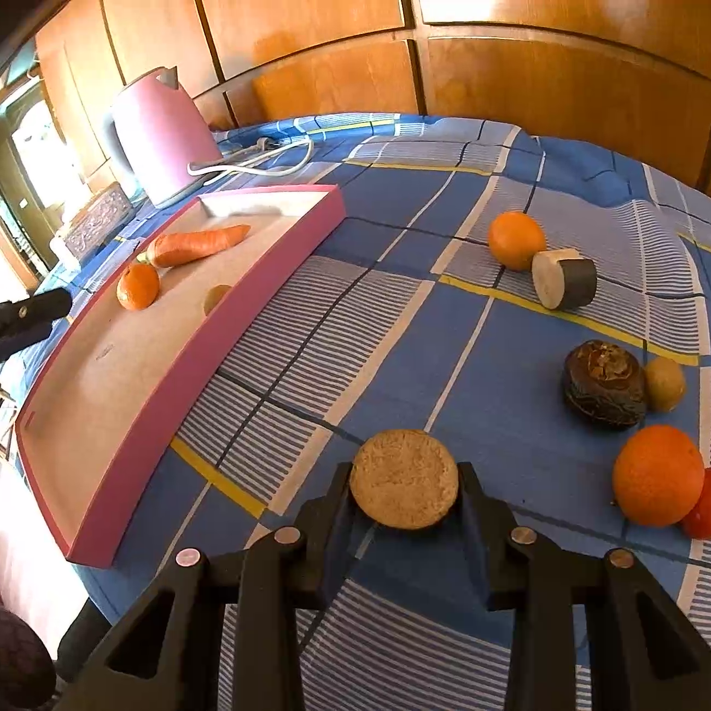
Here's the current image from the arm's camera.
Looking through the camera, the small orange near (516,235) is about 17.2 cm away.
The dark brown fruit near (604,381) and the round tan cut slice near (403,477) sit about 8.7 cm from each other.
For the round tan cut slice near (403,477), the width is 3.5 cm.
